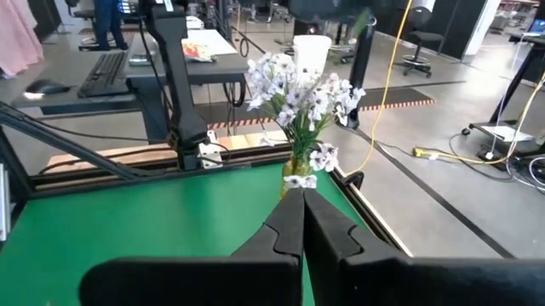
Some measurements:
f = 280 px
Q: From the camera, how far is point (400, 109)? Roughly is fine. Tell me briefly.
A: Relative to the camera, point (400, 109) sits at a depth of 327 cm.
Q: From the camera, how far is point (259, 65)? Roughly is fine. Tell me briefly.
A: Relative to the camera, point (259, 65) sits at a depth of 51 cm.
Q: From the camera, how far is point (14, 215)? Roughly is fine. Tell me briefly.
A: Relative to the camera, point (14, 215) sits at a depth of 58 cm.
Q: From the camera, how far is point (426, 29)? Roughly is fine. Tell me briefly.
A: Relative to the camera, point (426, 29) sits at a depth of 541 cm.
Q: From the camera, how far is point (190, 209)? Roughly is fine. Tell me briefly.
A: Relative to the camera, point (190, 209) sits at a depth of 64 cm.
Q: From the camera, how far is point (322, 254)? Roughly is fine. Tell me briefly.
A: Relative to the camera, point (322, 254) sits at a depth of 7 cm.
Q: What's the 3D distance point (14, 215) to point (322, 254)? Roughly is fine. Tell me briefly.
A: Going straight from point (14, 215) to point (322, 254) covers 77 cm.
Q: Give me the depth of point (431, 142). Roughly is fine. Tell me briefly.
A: In camera coordinates, point (431, 142) has a depth of 265 cm.
